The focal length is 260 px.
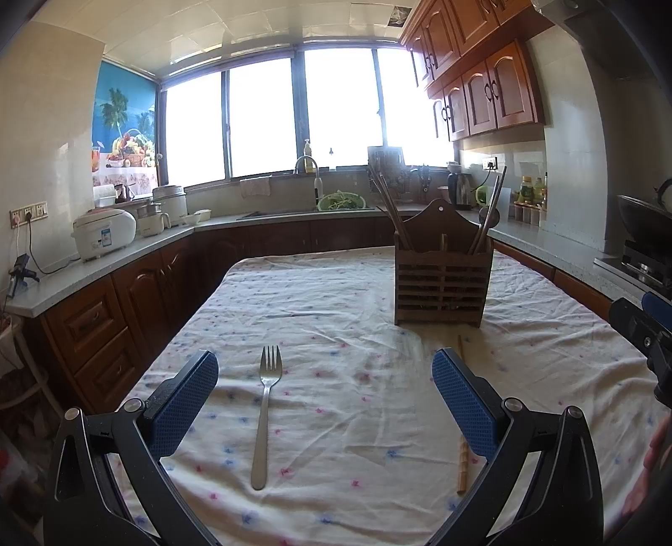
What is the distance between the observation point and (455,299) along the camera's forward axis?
1.141ft

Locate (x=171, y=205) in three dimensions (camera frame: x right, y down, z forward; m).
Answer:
(-1.052, -0.486, 1.528)

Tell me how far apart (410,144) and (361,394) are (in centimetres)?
214.2

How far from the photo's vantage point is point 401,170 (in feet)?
5.33

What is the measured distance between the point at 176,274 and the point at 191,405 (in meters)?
1.37

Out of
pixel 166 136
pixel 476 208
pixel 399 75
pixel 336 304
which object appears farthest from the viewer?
pixel 166 136

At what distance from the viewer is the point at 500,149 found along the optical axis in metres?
1.26

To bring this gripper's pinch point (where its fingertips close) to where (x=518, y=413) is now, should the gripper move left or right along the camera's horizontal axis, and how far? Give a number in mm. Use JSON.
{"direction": "right", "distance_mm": 60}

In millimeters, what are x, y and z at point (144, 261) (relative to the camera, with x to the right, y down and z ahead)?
(-806, -67, 971)

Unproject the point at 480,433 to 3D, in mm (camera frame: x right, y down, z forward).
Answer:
(50, 50, 60)

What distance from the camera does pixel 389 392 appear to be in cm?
25.2

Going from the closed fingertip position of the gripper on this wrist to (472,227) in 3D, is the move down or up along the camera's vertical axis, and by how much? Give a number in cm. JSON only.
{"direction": "up", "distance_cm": 11.2}

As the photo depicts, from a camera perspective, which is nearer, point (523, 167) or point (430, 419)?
point (430, 419)

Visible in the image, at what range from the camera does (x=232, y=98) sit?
1792 millimetres

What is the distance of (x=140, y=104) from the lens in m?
1.44

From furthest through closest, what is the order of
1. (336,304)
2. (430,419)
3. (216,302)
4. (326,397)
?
(216,302), (336,304), (326,397), (430,419)

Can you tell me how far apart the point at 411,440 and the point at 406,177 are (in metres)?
1.74

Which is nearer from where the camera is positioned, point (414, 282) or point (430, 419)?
point (430, 419)

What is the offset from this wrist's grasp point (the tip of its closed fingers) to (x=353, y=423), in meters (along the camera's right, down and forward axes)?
(0.029, 0.106, 0.086)

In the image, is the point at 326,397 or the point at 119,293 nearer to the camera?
the point at 326,397

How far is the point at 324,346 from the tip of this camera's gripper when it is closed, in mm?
222

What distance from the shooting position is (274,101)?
181.1 cm

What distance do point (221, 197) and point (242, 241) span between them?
0.71 meters

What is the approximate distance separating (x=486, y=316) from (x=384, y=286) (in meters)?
0.22

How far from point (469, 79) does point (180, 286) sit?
2.05 meters

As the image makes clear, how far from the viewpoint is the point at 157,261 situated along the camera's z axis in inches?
42.00

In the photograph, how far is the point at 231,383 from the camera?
0.904 feet
